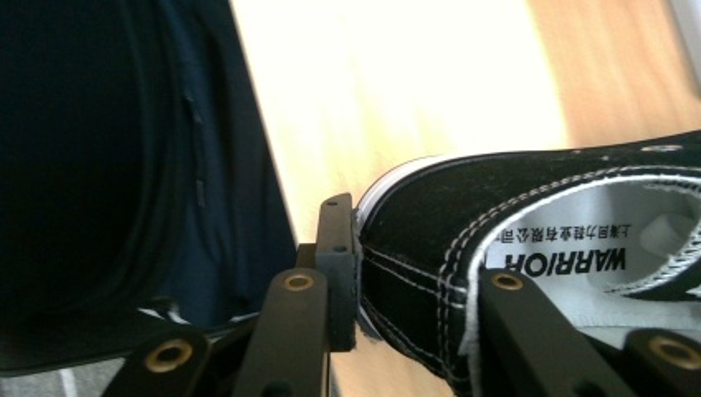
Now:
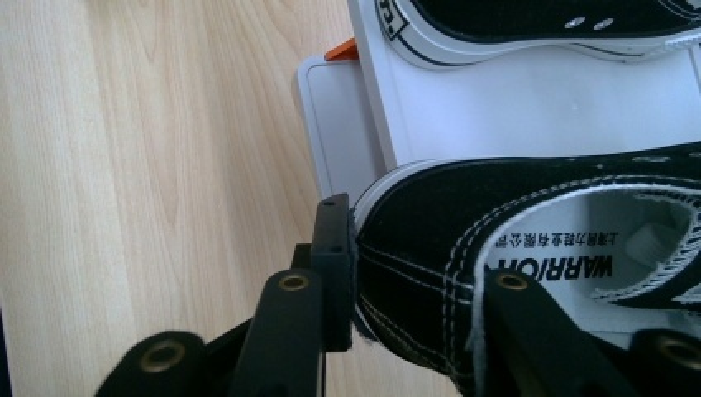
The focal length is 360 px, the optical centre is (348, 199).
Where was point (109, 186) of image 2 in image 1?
out of view
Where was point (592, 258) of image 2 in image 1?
moved
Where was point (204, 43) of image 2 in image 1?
out of view
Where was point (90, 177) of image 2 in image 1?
out of view
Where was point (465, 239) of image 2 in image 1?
on the gripper
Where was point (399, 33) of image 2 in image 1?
out of view
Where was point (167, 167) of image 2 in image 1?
out of view
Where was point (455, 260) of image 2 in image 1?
on the gripper
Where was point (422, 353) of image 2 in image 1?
on the gripper
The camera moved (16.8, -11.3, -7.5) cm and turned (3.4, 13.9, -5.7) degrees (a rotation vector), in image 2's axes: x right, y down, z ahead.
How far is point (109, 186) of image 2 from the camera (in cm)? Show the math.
Match in image 1: out of view, so can't triangulate
Depth by eye ≈ 29.0 cm
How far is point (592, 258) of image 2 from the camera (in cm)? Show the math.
Match in image 1: it moved, so can't triangulate
Depth by eye ≈ 14.2 cm
